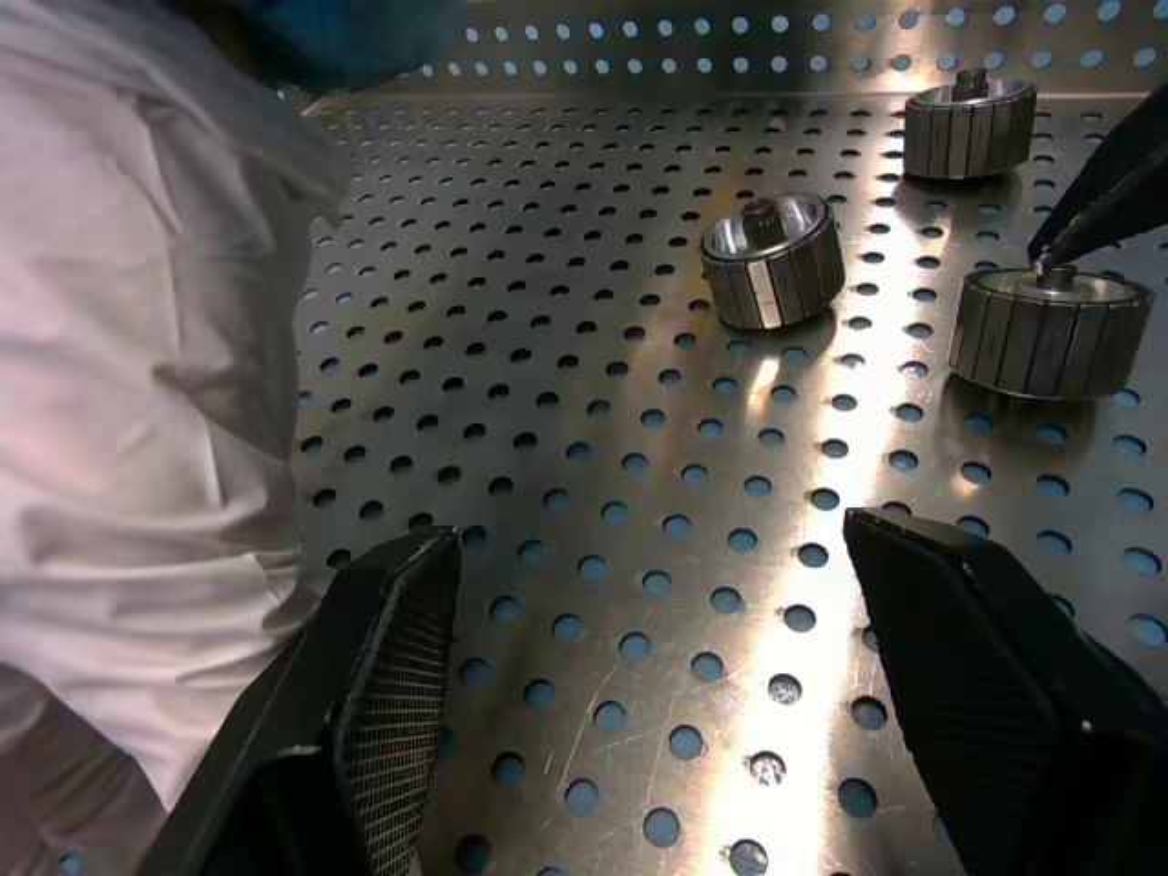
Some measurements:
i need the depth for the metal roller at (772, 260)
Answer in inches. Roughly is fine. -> Maybe 8 inches.
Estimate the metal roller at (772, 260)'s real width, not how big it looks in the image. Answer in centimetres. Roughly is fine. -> I'd put it at 4 centimetres.
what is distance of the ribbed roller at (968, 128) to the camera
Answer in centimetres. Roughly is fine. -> Roughly 23 centimetres.
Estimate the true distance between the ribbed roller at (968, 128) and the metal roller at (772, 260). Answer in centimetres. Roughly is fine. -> Roughly 10 centimetres.
